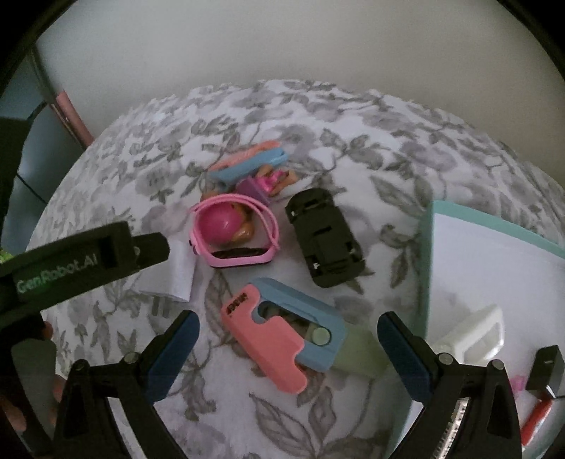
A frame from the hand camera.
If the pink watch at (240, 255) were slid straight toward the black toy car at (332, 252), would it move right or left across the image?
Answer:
Right.
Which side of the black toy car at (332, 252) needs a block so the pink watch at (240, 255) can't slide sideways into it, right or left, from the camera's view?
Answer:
Left.
